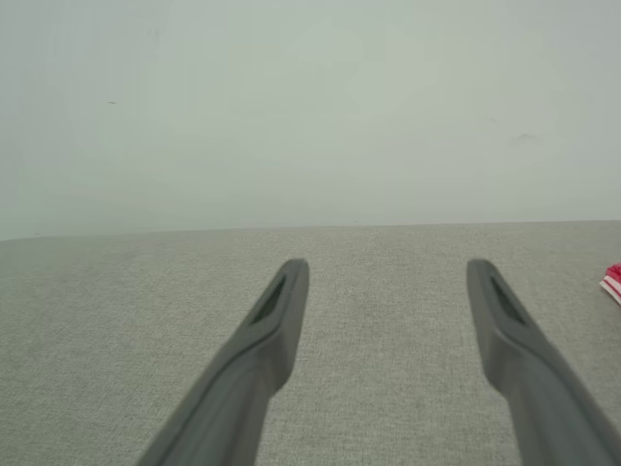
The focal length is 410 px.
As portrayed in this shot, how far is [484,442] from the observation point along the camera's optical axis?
8.02 inches

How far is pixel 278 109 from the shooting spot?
650 mm

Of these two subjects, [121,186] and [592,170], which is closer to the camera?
[592,170]

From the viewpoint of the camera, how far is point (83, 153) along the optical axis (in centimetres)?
78.7

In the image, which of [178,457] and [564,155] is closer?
[178,457]

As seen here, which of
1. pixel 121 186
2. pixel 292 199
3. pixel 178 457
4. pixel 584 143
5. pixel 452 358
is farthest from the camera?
pixel 121 186

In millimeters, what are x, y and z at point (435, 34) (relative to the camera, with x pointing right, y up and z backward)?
(173, 277, -543)

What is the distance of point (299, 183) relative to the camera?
0.690m

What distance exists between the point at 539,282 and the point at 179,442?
33.9 centimetres

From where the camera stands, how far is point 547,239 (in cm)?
39.5

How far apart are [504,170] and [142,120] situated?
599 millimetres

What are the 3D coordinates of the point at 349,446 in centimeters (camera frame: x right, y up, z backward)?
(2.2, -12.0, -22.0)

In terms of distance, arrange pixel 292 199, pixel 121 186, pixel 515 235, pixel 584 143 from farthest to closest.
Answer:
pixel 121 186
pixel 292 199
pixel 584 143
pixel 515 235

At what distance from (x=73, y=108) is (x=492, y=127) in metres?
0.696

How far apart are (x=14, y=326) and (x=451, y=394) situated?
0.387 metres

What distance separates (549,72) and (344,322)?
1.539 ft

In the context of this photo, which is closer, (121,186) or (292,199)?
(292,199)

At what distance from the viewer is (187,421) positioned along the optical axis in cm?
6.8

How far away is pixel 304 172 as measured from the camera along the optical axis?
679 mm

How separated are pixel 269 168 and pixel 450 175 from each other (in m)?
0.299

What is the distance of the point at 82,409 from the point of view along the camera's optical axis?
285mm

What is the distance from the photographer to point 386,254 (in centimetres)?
41.0

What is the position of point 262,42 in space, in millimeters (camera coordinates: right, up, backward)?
(-69, 281, -618)
